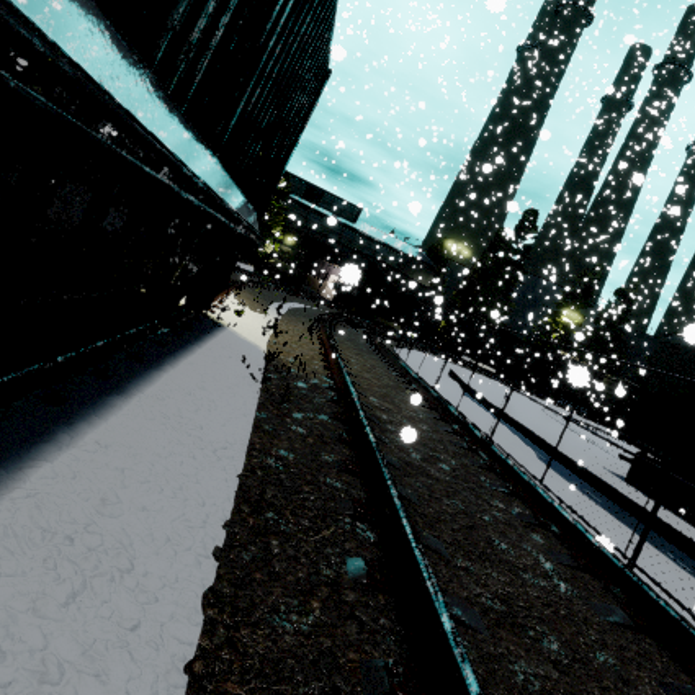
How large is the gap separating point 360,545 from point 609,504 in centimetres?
1011

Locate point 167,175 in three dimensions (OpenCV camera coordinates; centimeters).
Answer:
(-77, -75, 225)

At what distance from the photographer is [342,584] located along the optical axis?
2585mm

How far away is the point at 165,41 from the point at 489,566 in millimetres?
3561

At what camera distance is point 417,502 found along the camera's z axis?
4.21 meters

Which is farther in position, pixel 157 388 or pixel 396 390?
pixel 396 390

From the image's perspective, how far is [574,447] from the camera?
15012 millimetres

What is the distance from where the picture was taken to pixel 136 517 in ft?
7.95

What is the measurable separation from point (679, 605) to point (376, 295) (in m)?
32.6

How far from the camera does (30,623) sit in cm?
167

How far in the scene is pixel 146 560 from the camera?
2.23m

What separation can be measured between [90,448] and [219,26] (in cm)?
218

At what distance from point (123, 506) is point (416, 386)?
9.09 metres

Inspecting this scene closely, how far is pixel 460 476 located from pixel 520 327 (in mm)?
62083

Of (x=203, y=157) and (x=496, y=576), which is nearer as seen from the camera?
(x=203, y=157)

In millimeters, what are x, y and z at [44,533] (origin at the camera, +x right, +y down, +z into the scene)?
(-1054, 638, 2015)

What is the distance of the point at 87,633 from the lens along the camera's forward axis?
1757 mm

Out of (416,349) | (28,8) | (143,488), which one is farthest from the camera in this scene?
(416,349)

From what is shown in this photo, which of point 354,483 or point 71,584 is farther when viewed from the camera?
point 354,483

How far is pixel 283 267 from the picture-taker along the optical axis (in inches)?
2070

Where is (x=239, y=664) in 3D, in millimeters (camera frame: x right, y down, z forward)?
(-355, 1059, 1950)

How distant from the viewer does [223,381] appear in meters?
5.13

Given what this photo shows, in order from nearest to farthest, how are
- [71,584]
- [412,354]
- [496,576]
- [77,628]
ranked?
[77,628]
[71,584]
[496,576]
[412,354]
